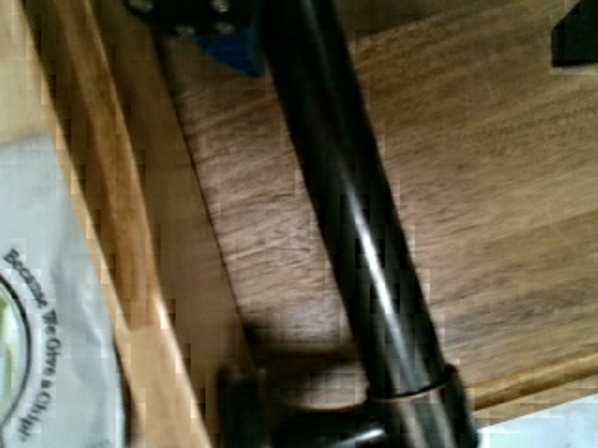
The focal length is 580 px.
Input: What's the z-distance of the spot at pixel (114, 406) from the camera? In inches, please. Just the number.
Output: 8.3
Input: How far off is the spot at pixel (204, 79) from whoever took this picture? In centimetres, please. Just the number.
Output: 21.7
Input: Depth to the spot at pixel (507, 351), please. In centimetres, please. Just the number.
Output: 21.7
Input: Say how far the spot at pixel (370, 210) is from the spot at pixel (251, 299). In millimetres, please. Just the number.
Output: 88
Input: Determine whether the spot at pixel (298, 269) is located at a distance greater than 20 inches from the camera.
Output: no
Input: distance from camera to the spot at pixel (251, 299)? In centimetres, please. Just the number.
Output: 21.8
